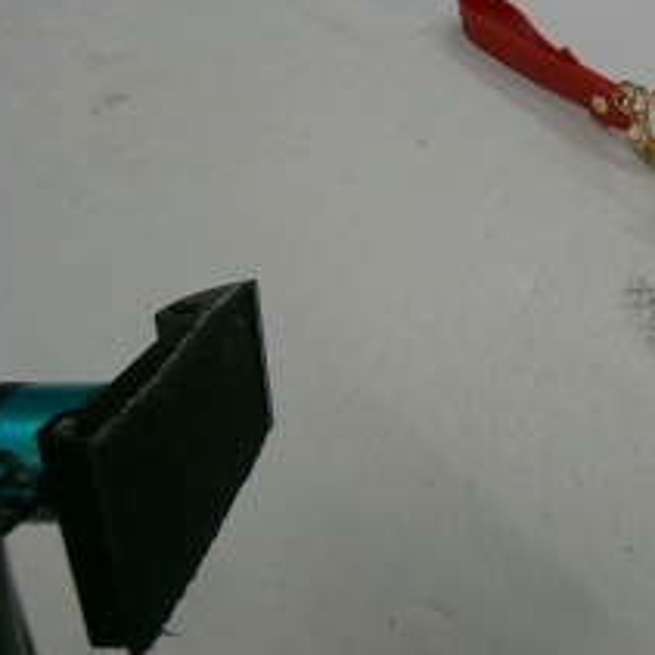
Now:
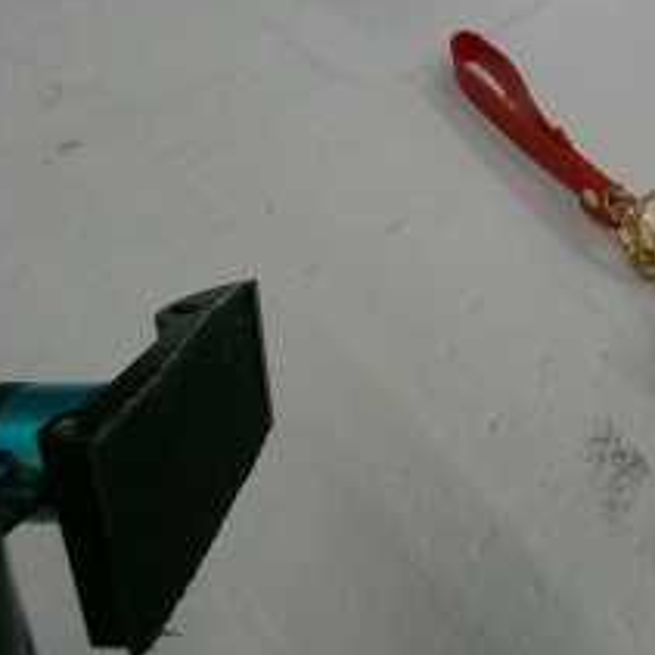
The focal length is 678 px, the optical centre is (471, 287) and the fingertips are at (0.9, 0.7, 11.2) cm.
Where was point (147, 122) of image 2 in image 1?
[185, 78]
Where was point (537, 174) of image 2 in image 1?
[547, 98]
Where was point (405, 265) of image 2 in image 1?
[436, 170]
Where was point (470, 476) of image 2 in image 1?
[519, 326]
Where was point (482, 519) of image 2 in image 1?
[534, 358]
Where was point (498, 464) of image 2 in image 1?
[543, 315]
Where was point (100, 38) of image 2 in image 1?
[135, 19]
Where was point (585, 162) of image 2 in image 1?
[591, 73]
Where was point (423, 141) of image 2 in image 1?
[440, 78]
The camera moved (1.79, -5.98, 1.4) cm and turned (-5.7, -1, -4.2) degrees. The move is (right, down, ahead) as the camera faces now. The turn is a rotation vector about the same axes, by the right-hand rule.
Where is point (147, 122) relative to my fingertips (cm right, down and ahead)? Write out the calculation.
Same point in image 1: (185, 78)
Lens distortion: small
With the camera's turn undone = (185, 78) rotated by (5.7, 1, 4.2) degrees = (207, -18)
Disparity in y = -18 - 122 = -140 px
Pixels from centre = -18 - 287 = -305 px
Depth = (focal length * move down - pixels from centre * move ahead) / disparity = (678 * (-5.98) - (-305) * 1.4) / (-140) = (-4054.44 - (-427)) / (-140) = -3627.44 / (-140) = 25.9 cm
Right of the camera ~ -12.5 cm
Down from the camera ~ -6.4 cm
Offset = (right, down, depth) - fingertips = (-12.5, -6.4, 25.9) - (0.9, 0.7, 11.2) = (-13.4, -7.1, 14.7) cm
Between the fingers? no
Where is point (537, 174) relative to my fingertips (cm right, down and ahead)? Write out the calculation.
Same point in image 1: (547, 98)
Lens distortion: small
With the camera's turn undone = (547, 98) rotated by (5.7, 1, 4.2) degrees = (578, 29)
Disparity in y = 29 - 174 = -145 px
Pixels from centre = 29 - 287 = -258 px
Depth = (focal length * move down - pixels from centre * move ahead) / disparity = (678 * (-5.98) - (-258) * 1.4) / (-145) = (-4054.44 - (-361.2)) / (-145) = -3693.24 / (-145) = 25.5 cm
Right of the camera = (x - centre x) * depth / focal length = (537 - 471) * 25.5 / 678 = 2.5 cm
Down from the camera = (y - centre y) * depth / focal length = (174 - 287) * 25.5 / 678 = -4.2 cm
Offset = (right, down, depth) - fingertips = (2.5, -4.2, 25.5) - (0.9, 0.7, 11.2) = (1.6, -4.9, 14.3) cm
Between the fingers? no
